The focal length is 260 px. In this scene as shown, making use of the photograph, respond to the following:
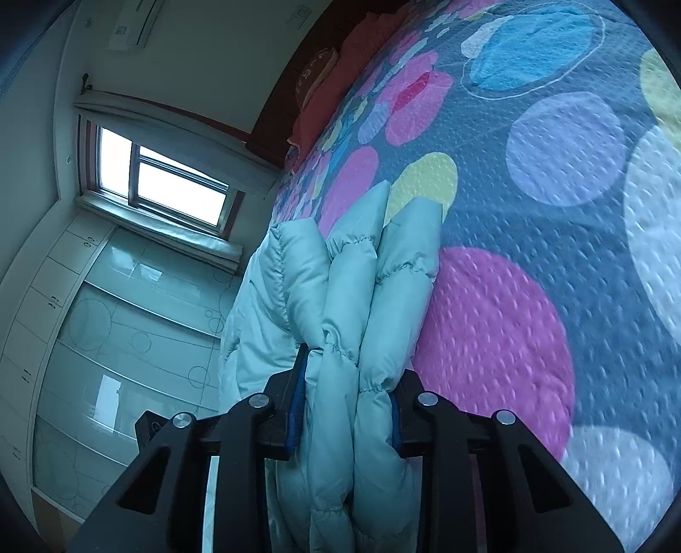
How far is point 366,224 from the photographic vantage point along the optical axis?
0.415 feet

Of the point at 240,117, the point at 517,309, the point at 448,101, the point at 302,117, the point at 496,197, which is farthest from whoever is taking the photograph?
the point at 240,117

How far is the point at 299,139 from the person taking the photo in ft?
4.26

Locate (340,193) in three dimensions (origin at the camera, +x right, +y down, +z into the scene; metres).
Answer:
(-0.006, -0.132, 0.359)

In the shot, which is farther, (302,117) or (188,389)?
(188,389)

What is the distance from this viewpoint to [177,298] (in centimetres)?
206.9

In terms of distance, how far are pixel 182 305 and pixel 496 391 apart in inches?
98.90

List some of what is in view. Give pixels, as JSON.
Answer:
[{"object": "window", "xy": [162, 175]}]

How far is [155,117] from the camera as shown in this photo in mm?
1218

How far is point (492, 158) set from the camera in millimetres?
125

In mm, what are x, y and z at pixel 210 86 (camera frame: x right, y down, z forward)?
(-910, -1350, 1209)

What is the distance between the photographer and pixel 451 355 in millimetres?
116

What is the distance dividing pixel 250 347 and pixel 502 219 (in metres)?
0.14

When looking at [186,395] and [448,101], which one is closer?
[448,101]

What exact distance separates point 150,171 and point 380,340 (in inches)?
106.63

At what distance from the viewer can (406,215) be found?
0.13m

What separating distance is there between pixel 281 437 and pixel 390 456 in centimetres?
3.5

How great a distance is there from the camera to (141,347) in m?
1.66
